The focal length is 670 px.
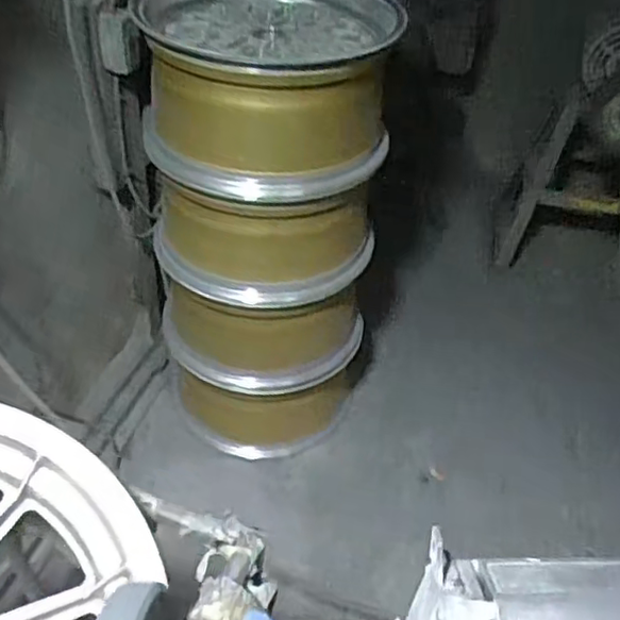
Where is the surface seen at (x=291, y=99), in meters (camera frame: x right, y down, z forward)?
(-0.029, -0.343, 1.083)

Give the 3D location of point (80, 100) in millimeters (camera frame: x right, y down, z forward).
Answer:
(-446, -407, 1296)

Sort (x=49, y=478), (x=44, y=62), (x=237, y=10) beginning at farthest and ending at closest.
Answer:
(x=237, y=10) → (x=44, y=62) → (x=49, y=478)

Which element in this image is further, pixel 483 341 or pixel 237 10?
pixel 483 341

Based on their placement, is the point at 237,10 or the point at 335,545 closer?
the point at 237,10

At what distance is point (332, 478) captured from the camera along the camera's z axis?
1708 millimetres

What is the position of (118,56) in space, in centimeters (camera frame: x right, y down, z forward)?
(-37.1, -49.0, 128.9)

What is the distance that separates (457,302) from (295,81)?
3.857 ft

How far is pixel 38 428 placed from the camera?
1.921 ft

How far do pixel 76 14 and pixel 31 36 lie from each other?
11.0 centimetres

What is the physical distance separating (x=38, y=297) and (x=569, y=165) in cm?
159.8

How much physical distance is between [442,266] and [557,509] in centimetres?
79.1

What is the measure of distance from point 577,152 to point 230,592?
189.5cm

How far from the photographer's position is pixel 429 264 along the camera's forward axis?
2036 millimetres

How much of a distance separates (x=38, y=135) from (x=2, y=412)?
2.834 ft

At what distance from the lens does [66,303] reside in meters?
1.548

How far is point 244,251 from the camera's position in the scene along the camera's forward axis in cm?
127.2

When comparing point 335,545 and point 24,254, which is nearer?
point 24,254

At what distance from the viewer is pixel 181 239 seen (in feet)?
4.230

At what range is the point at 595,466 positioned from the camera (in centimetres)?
222.7

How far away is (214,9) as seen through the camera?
4.190ft

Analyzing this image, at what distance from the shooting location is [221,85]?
1066mm

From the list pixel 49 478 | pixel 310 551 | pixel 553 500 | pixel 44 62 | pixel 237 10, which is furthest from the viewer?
pixel 553 500
